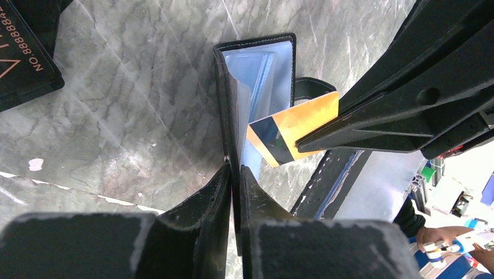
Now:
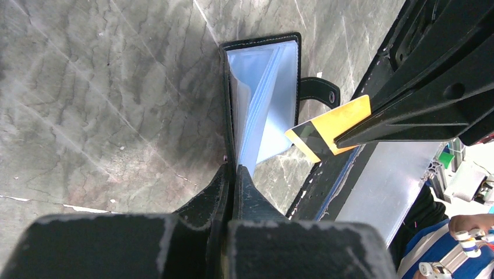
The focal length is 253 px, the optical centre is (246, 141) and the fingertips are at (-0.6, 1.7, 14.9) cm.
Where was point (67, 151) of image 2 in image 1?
[108, 145]
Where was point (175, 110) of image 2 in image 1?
[202, 112]
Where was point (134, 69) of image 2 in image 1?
[173, 73]
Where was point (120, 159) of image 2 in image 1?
[151, 155]
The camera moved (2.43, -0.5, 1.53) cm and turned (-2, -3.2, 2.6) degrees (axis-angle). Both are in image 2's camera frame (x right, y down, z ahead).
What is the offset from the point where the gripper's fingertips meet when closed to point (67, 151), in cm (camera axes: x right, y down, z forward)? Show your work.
In image 1: (108, 145)
Lens distortion: small
Corrected for the turn = (108, 145) rotated by (2, 3.2, -2.6) degrees = (126, 142)
Disparity in x = 126 - 67 = 59 px
Pixels from centre = 126 - 246 = -120 px
Depth = (focal length * move right - pixels from centre * move ahead) / disparity = (253 * 2.43 - (-120) * 1.53) / 59 = (614.79 - (-183.6)) / 59 = 798.39 / 59 = 13.5 cm
Right of the camera ~ -9.7 cm
Down from the camera ~ 0.6 cm
From the fingertips = (right, down, depth) - fingertips = (-9.7, 0.6, 13.5) - (-0.6, 1.7, 14.9) = (-9.1, -1.1, -1.4) cm
Between the fingers? no
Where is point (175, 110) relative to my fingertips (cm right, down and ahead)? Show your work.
In image 1: (202, 112)
Lens distortion: small
Corrected for the turn = (202, 112) rotated by (2, 3.2, -2.6) degrees = (215, 105)
Disparity in x = 215 - 175 = 40 px
Pixels from centre = 215 - 246 = -31 px
Depth = (focal length * move right - pixels from centre * move ahead) / disparity = (253 * 2.43 - (-31) * 1.53) / 40 = (614.79 - (-47.43)) / 40 = 662.22 / 40 = 16.6 cm
Right of the camera = (x - centre x) * depth / focal length = (175 - 246) * 16.6 / 253 = -4.7 cm
Down from the camera = (y - centre y) * depth / focal length = (110 - 141) * 16.6 / 253 = -2.0 cm
From the fingertips = (right, down, depth) - fingertips = (-4.7, -2.0, 16.6) - (-0.6, 1.7, 14.9) = (-4.1, -3.7, 1.7) cm
Between the fingers? no
